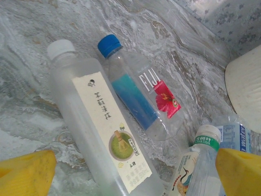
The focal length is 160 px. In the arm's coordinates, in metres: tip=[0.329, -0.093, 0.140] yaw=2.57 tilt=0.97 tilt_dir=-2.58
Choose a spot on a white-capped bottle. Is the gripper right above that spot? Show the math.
White-capped bottle: at (98, 130)
Going straight down, the gripper lands at: (89, 161)
Offset right in the picture ≈ -0.002 m
Offset up in the picture ≈ 0.027 m
Picture right, in the arm's axes = (cos(yaw), sin(yaw)) = (cos(2.57), sin(2.57)) = (-0.841, 0.541)
Picture up, in the arm's axes = (-sin(yaw), cos(yaw)) = (-0.541, -0.841)
Move = offset right × picture right + offset up × picture up = -0.002 × (-0.841, 0.541) + 0.027 × (-0.541, -0.841) = (-0.013, -0.024) m
New position = tip + move = (0.329, -0.093) + (-0.013, -0.024) = (0.316, -0.117) m
Distance to move = √((-0.013)² + (-0.024)²) = 0.027 m
Lined up (within 0.02 m)? 0.027 ≥ 0.02, so no
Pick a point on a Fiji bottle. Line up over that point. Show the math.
Fiji bottle: at (138, 98)
Going straight down, the gripper lands at: (89, 161)
Offset right in the picture ≈ 0.055 m
Offset up in the picture ≈ 0.078 m
Picture right, in the arm's axes = (cos(yaw), sin(yaw)) = (cos(2.57), sin(2.57)) = (-0.841, 0.541)
Picture up, in the arm's axes = (-sin(yaw), cos(yaw)) = (-0.541, -0.841)
Move = offset right × picture right + offset up × picture up = 0.055 × (-0.841, 0.541) + 0.078 × (-0.541, -0.841) = (-0.088, -0.036) m
New position = tip + move = (0.329, -0.093) + (-0.088, -0.036) = (0.241, -0.129) m
Distance to move = √((-0.088)² + (-0.036)²) = 0.095 m
Lined up before the move (within 0.02 m)? 0.095 ≥ 0.02, so no
